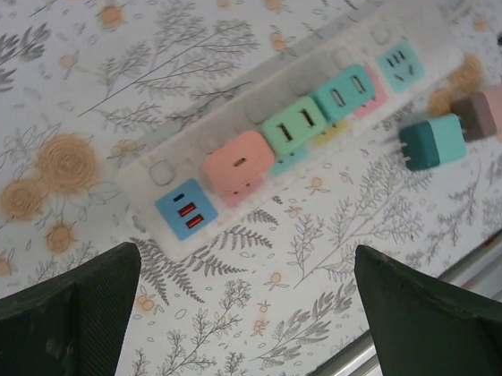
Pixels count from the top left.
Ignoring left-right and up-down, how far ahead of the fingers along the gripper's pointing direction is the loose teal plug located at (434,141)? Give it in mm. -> The loose teal plug located at (434,141) is 154 millimeters ahead.
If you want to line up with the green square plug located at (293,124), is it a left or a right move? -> It's right for the green square plug located at (293,124).
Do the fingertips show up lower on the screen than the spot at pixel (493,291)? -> Nope.
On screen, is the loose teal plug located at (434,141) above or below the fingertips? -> In the 2D image, the loose teal plug located at (434,141) is above the fingertips.
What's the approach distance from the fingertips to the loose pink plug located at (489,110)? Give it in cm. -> Roughly 18.5 centimeters.
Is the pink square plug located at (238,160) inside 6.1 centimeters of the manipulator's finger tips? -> Nope
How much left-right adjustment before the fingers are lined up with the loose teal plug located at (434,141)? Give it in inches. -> It's 6.3 inches right.
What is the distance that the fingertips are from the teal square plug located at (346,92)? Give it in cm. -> I'd put it at 13.8 centimeters.
